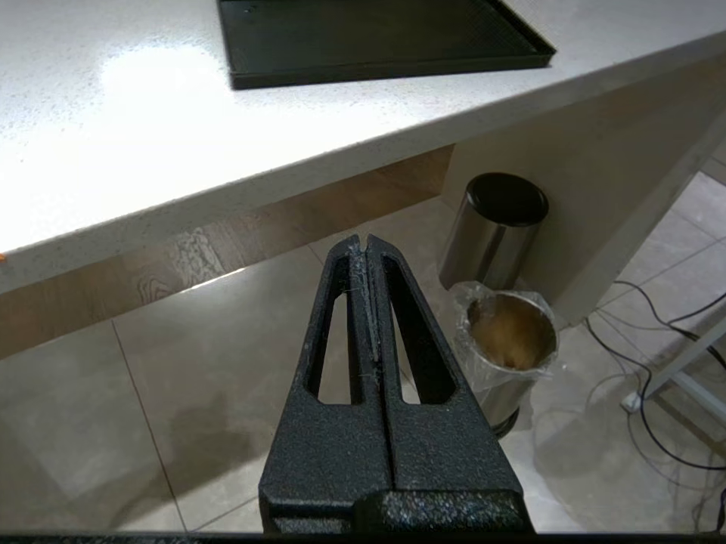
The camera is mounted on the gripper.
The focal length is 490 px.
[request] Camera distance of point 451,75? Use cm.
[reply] 51.0 centimeters.
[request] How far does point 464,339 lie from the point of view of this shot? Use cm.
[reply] 93.7 centimeters.
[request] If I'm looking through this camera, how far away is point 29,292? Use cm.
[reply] 125.7 centimeters.
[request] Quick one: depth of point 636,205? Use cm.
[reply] 108.0 centimeters.
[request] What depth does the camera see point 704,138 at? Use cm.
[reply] 92.4 centimeters.
